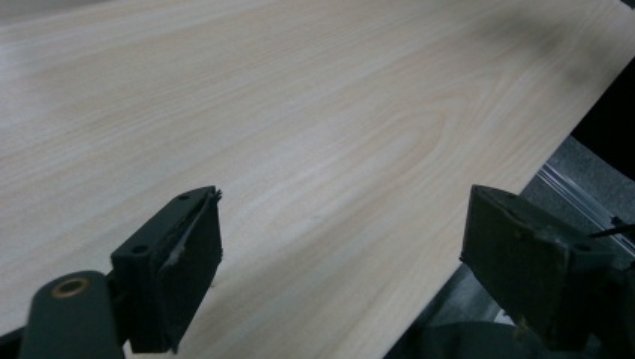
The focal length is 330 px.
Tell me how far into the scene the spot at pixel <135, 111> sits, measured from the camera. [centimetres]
The z-distance from the camera to the spot at pixel <135, 111> is 15.1 centimetres.

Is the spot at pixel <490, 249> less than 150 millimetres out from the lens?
Yes.

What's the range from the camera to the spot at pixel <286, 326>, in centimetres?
The spot at pixel <286, 326> lies at roughly 12.1 centimetres from the camera.

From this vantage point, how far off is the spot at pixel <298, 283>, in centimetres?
The spot at pixel <298, 283> lies at roughly 13.0 centimetres from the camera.

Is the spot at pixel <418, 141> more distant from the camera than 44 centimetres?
No.

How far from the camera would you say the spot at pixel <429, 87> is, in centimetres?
The spot at pixel <429, 87> is at a depth of 21.2 centimetres.

